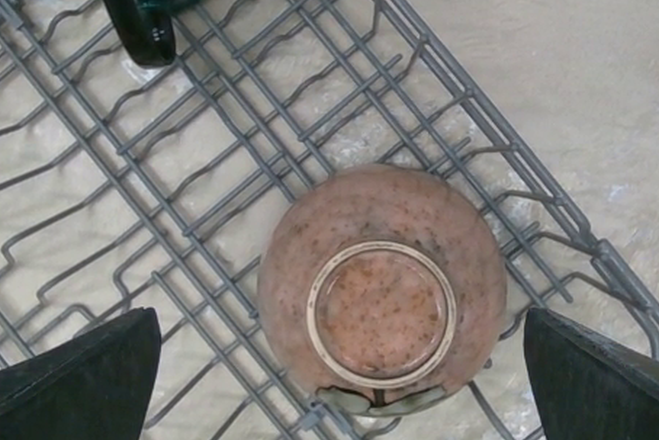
Q: How far into the scene is the brown bowl at pixel 382,263, counting from the camera (centimetres)? Number only.
A: 27.9
Q: is the brown bowl at pixel 382,263 thinner than 5 cm across
(Y/N)
A: N
